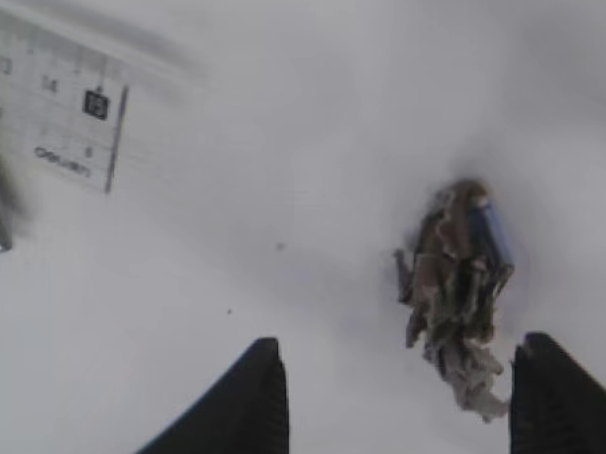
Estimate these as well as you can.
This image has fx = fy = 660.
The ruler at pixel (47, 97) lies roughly 8.5 centimeters from the fingertips.
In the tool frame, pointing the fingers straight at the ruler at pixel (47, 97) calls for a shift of 6.8 centimeters to the left and 4.0 centimeters up.
